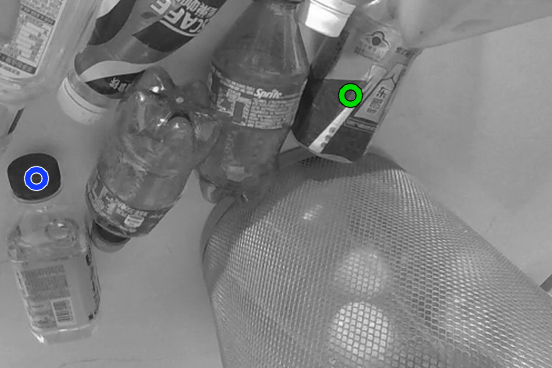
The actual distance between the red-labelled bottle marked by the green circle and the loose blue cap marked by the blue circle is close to eight inches.
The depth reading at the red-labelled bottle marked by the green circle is eleven inches.
